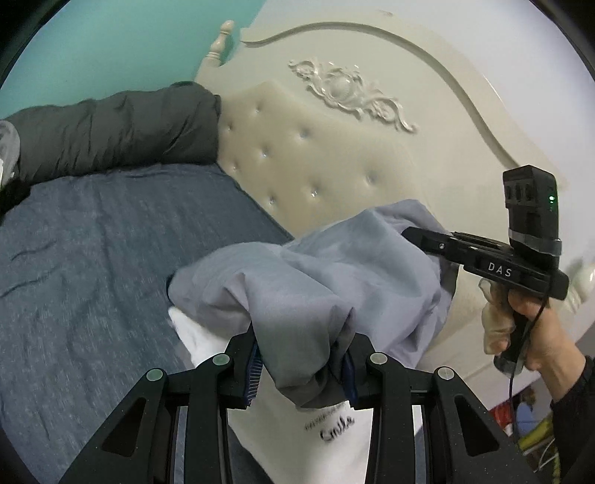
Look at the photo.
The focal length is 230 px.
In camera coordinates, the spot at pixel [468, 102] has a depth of 24.1 cm.
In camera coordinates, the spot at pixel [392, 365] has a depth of 7.3 cm.
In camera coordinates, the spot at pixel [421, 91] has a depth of 28.8 cm.
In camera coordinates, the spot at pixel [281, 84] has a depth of 46.6 cm.
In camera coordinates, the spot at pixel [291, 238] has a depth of 54.7 cm.
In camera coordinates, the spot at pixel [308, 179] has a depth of 47.7 cm.
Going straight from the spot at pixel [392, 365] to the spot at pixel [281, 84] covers 61.6 cm.
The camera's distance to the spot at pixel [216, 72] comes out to 62.2 cm.
